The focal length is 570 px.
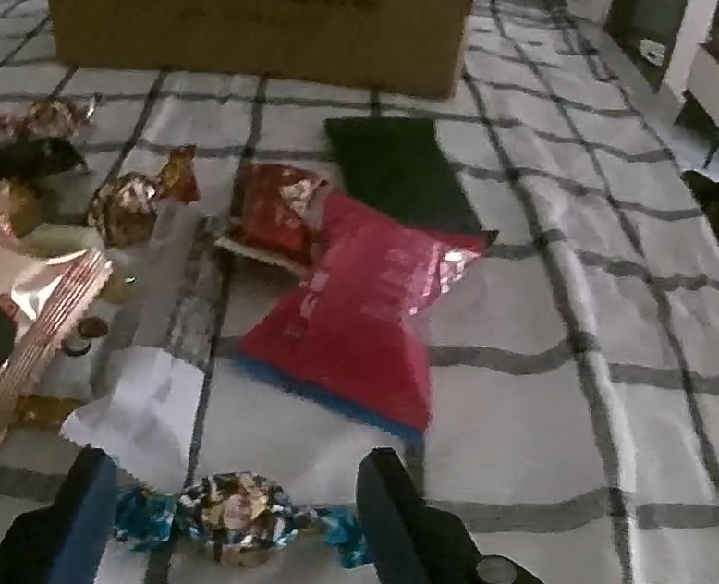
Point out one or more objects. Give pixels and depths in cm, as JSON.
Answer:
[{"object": "blue-wrapped candy", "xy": [237, 505], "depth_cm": 11.7}]

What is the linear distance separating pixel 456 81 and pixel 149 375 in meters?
0.23

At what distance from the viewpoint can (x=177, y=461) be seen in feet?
0.43

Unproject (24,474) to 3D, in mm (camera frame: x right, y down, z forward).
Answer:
(-84, 48, 123)

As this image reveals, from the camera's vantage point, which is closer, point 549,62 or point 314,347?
point 314,347

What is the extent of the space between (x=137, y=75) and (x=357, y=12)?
0.13 m

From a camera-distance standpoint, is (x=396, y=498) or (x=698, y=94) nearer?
(x=396, y=498)

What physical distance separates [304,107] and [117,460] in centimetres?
20.1

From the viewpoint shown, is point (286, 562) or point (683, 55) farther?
point (683, 55)

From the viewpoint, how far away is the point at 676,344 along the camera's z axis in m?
0.19

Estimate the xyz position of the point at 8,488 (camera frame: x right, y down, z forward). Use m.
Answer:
(-0.088, 0.051, 0.119)

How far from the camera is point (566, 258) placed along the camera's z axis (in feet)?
0.67

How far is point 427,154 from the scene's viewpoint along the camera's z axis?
0.774 ft

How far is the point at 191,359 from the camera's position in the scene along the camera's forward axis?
0.486ft

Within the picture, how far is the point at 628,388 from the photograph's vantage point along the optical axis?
17.4 centimetres

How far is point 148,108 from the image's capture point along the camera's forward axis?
257mm

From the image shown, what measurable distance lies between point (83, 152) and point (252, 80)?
104mm

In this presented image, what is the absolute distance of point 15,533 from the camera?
0.07 meters
